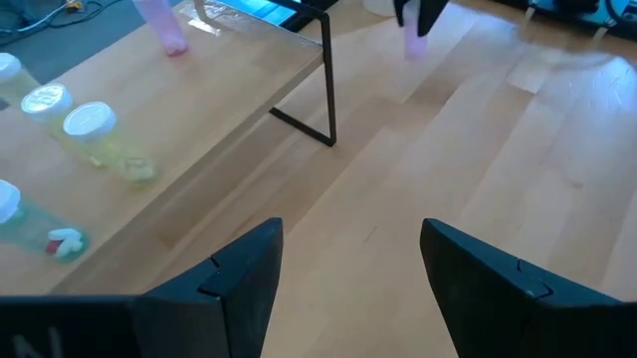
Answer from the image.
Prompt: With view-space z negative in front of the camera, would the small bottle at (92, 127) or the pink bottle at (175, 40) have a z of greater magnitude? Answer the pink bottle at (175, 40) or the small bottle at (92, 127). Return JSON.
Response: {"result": "the pink bottle"}

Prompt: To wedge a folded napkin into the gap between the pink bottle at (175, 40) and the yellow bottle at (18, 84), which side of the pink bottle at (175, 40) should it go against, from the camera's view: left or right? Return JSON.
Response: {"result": "left"}

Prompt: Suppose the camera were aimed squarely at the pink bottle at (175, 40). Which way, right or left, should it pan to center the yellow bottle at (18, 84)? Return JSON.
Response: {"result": "left"}

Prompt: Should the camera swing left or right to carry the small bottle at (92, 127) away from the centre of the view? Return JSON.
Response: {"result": "right"}

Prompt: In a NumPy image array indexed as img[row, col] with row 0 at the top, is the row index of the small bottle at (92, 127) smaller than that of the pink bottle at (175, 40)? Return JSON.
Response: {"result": "no"}

